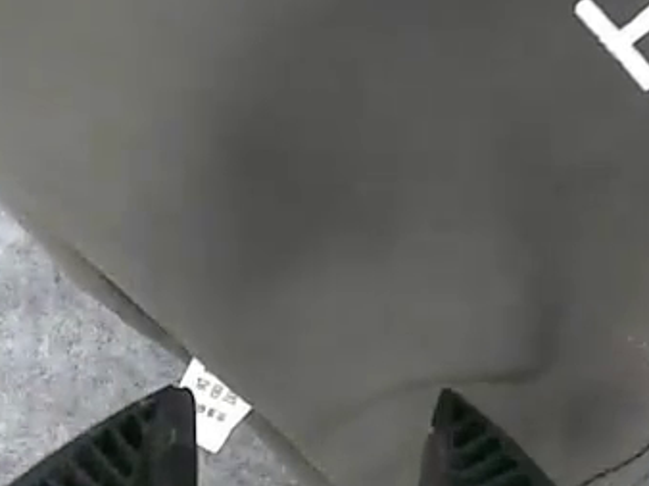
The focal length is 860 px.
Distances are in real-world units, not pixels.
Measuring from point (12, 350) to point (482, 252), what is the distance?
122mm

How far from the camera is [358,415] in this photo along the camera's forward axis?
0.162 meters

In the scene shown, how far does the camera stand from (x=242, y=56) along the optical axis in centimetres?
14.4

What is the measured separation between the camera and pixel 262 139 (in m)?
0.147

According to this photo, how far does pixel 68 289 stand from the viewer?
0.683 ft

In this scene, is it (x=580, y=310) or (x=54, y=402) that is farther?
(x=54, y=402)

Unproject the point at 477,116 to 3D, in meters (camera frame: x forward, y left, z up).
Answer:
(0.150, -0.026, 0.021)

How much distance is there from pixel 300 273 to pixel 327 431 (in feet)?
0.104

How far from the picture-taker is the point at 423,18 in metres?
0.147

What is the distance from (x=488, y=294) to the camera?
158 millimetres

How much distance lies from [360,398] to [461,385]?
1.9 cm

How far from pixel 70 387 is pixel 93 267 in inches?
3.16

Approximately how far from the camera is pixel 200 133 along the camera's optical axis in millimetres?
145

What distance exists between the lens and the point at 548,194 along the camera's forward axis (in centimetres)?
15.4

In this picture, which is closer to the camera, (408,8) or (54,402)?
(408,8)

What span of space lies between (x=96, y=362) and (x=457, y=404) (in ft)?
0.378

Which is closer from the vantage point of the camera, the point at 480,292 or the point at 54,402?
the point at 480,292

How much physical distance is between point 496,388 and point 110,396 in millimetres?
102

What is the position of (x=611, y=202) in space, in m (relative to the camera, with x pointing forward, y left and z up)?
(0.154, -0.049, 0.007)

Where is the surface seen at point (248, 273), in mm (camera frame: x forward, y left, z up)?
(151, 13, -5)

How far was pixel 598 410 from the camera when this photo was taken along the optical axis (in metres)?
0.164
